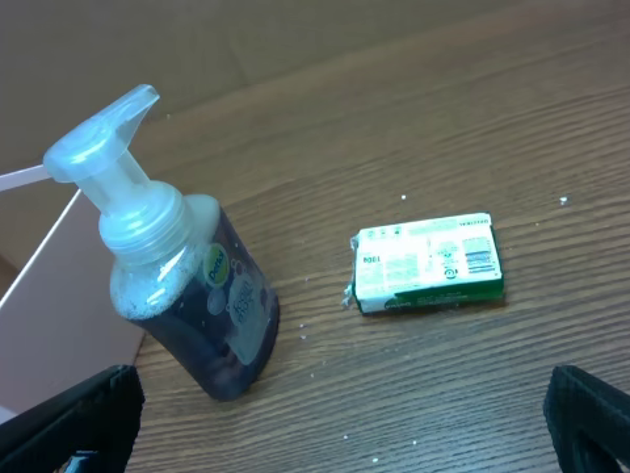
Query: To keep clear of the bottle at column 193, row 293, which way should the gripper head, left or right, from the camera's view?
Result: right
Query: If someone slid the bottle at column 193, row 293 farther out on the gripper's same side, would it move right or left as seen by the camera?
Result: left
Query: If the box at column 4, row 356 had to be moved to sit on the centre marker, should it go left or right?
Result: right
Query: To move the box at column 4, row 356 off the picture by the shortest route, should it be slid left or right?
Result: left
